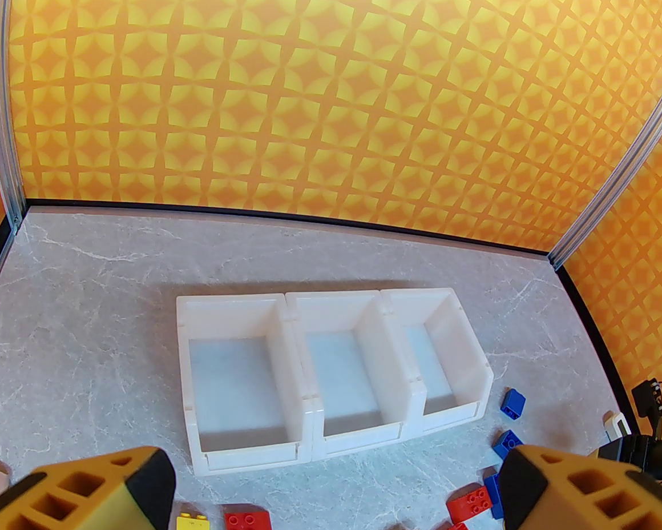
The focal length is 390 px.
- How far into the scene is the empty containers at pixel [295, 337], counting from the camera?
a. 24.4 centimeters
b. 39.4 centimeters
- b
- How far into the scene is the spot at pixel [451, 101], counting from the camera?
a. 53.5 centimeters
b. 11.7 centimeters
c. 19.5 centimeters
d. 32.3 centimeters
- a
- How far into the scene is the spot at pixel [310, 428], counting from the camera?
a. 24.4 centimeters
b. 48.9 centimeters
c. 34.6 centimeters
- c
